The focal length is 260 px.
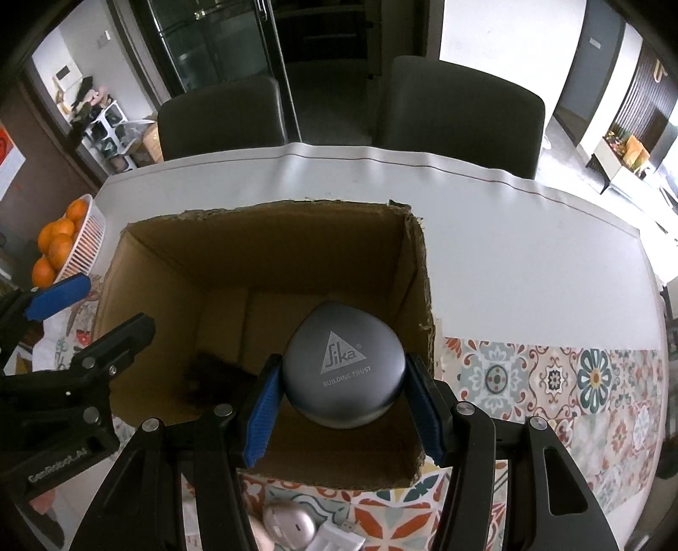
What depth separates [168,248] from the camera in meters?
0.193

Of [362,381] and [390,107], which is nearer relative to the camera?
[362,381]

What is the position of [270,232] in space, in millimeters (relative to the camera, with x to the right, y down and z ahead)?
(-48, -40, 168)

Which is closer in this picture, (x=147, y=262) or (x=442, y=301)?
(x=147, y=262)

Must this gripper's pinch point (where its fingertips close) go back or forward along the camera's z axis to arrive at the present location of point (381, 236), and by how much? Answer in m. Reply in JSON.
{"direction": "forward", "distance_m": 0.033}

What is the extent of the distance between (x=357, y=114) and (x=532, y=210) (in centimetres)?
165.7

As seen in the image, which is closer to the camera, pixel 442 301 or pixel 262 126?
pixel 442 301

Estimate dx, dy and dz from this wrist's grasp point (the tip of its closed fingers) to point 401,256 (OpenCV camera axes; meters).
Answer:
(0.039, -0.061, 0.044)

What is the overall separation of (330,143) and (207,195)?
1272 millimetres

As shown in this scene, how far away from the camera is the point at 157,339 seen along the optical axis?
0.669 ft

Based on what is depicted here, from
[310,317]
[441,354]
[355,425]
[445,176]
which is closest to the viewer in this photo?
[355,425]

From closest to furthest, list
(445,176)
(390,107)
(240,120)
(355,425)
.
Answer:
(355,425)
(445,176)
(240,120)
(390,107)

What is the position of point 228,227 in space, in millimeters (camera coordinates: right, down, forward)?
(-79, -45, 165)

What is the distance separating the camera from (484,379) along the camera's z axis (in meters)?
0.241

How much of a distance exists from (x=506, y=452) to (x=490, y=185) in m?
0.402

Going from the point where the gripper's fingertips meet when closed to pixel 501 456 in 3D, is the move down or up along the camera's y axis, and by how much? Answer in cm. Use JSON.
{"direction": "down", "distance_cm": 1.7}

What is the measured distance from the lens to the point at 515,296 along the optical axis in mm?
273

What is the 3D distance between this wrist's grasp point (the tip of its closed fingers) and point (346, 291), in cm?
13.4

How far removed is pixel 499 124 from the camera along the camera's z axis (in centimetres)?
39.8

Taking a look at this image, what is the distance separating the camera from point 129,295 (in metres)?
0.168

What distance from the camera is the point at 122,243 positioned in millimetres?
156

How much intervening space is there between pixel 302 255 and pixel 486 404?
0.785ft

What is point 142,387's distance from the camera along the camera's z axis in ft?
0.571

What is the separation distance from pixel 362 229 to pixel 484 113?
50.4cm

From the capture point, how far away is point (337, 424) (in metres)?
0.092

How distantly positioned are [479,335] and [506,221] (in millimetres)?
181

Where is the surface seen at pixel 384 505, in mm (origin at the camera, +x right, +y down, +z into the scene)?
(43, 219, 199)
